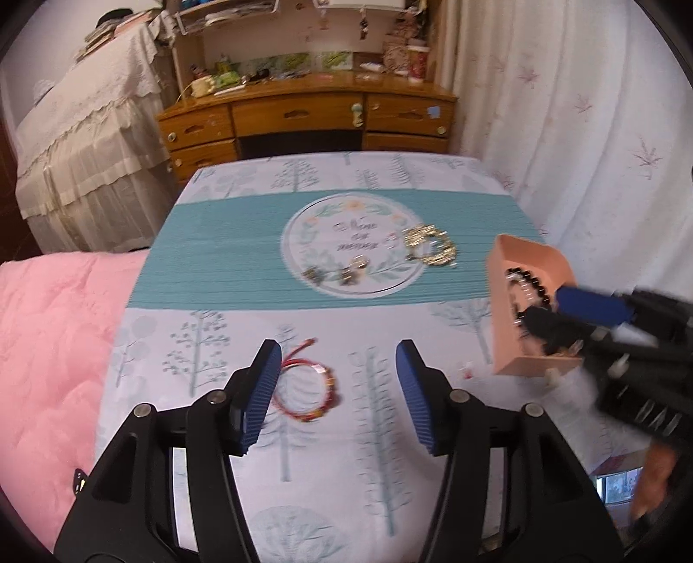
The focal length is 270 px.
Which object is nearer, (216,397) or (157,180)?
(216,397)

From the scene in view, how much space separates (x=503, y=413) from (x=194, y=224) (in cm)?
45.9

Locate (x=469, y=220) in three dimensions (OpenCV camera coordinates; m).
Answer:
(0.210, -0.083, 0.390)

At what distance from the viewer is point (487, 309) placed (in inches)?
11.24

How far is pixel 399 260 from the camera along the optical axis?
33.7 centimetres

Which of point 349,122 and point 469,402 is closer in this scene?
point 469,402

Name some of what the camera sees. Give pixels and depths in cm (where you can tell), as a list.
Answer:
- wooden desk (303, 117): 84.4 cm
- red cord bracelet (306, 392)
- pink quilt (52, 347)

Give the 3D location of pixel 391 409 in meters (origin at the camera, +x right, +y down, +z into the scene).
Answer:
(0.048, 0.128, 0.221)

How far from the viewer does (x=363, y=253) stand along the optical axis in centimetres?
34.5

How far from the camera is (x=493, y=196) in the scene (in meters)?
0.442

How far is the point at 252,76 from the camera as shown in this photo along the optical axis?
92.8cm

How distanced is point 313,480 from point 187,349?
0.629ft

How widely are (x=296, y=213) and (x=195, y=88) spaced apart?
3.160ft

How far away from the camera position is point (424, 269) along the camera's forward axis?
32.7 centimetres

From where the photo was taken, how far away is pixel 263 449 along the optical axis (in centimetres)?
19.5

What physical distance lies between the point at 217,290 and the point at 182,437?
270mm

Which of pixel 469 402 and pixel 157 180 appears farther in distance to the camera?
pixel 157 180

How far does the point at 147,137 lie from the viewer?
0.829 meters
